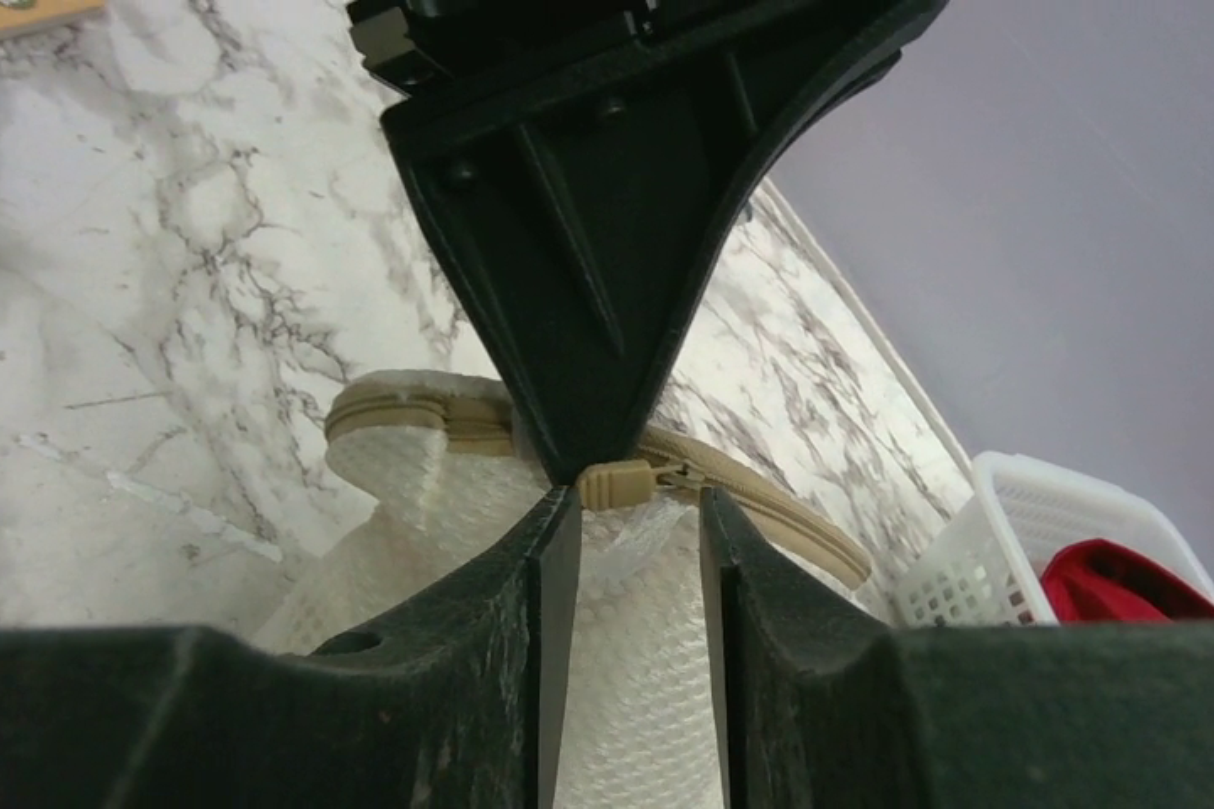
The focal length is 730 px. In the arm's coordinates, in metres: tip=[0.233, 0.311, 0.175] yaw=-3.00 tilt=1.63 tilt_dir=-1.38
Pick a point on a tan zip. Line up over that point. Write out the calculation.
Tan zip: at (682, 464)
Spot straight below the gripper: (375, 745)
Offset right in the picture ≈ 0.010 m
Offset up in the picture ≈ 0.012 m
Picture right, in the arm's axes = (cos(yaw), sin(yaw)) = (cos(-3.00), sin(-3.00)) = (-0.990, -0.141)
Picture up, in the arm's axes = (-sin(yaw), cos(yaw)) = (0.141, -0.990)
Move = offset right × picture right + offset up × picture up = 0.010 × (-0.990, -0.141) + 0.012 × (0.141, -0.990) = (-0.008, -0.013) m
New position = tip + move = (0.233, 0.311) + (-0.008, -0.013) = (0.225, 0.298) m
Length of the move = √((-0.008)² + (-0.013)²) = 0.015 m
Lined up already (within 0.02 m)? 0.015 < 0.02, so yes
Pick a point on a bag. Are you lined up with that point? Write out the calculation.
Bag: at (429, 447)
Spot straight below the gripper: (375, 745)
Offset right in the picture ≈ -0.037 m, ignoring height (the point only appears right of the landing spot because of the viewpoint)
Offset up in the picture ≈ 0.018 m
Picture right, in the arm's axes = (cos(yaw), sin(yaw)) = (cos(-3.00), sin(-3.00)) = (-0.990, -0.141)
Picture up, in the arm's axes = (-sin(yaw), cos(yaw)) = (0.141, -0.990)
Move = offset right × picture right + offset up × picture up = -0.037 × (-0.990, -0.141) + 0.018 × (0.141, -0.990) = (0.039, -0.013) m
New position = tip + move = (0.233, 0.311) + (0.039, -0.013) = (0.272, 0.298) m
Length of the move = √(0.039² + (-0.013)²) = 0.041 m
Lined up (within 0.02 m)? 0.041 ≥ 0.02, so no
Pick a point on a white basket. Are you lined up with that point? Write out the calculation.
White basket: at (1039, 509)
Spot straight below the gripper: (375, 745)
Offset right in the picture ≈ 0.339 m
Offset up in the picture ≈ 0.179 m
Picture right, in the arm's axes = (cos(yaw), sin(yaw)) = (cos(-3.00), sin(-3.00)) = (-0.990, -0.141)
Picture up, in the arm's axes = (-sin(yaw), cos(yaw)) = (0.141, -0.990)
Move = offset right × picture right + offset up × picture up = 0.339 × (-0.990, -0.141) + 0.179 × (0.141, -0.990) = (-0.310, -0.225) m
New position = tip + move = (0.233, 0.311) + (-0.310, -0.225) = (-0.077, 0.086) m
Length of the move = √((-0.310)² + (-0.225)²) = 0.383 m
Lined up (within 0.02 m)? 0.383 ≥ 0.02, so no
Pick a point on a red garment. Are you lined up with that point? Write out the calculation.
Red garment: at (1103, 585)
Spot straight below the gripper: (375, 745)
Offset right in the picture ≈ 0.328 m
Offset up in the picture ≈ 0.112 m
Picture right, in the arm's axes = (cos(yaw), sin(yaw)) = (cos(-3.00), sin(-3.00)) = (-0.990, -0.141)
Picture up, in the arm's axes = (-sin(yaw), cos(yaw)) = (0.141, -0.990)
Move = offset right × picture right + offset up × picture up = 0.328 × (-0.990, -0.141) + 0.112 × (0.141, -0.990) = (-0.309, -0.157) m
New position = tip + move = (0.233, 0.311) + (-0.309, -0.157) = (-0.076, 0.154) m
Length of the move = √((-0.309)² + (-0.157)²) = 0.347 m
Lined up (within 0.02 m)? 0.347 ≥ 0.02, so no
